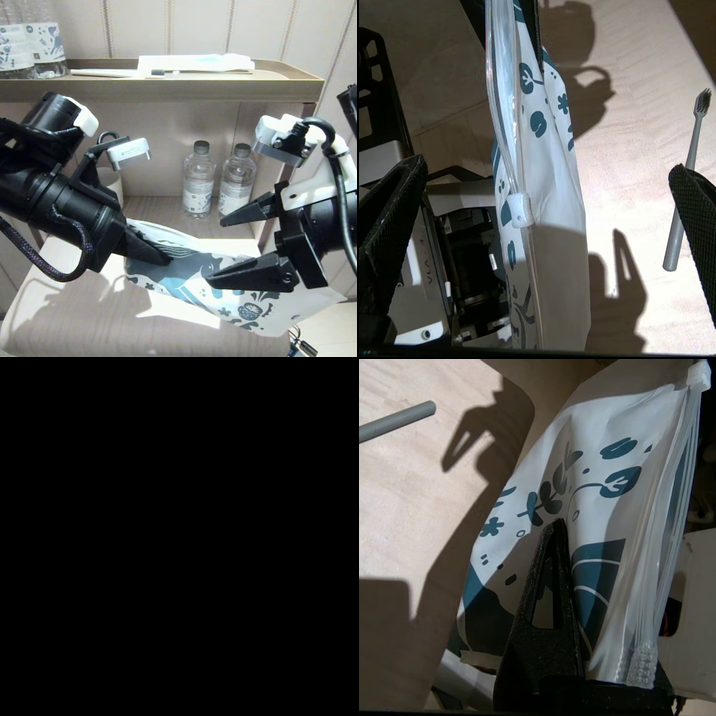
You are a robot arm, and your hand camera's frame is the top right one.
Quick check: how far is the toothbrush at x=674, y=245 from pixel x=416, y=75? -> 50.3 inches
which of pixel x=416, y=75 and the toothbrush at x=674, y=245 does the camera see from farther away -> Pixel x=416, y=75
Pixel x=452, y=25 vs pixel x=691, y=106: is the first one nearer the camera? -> No
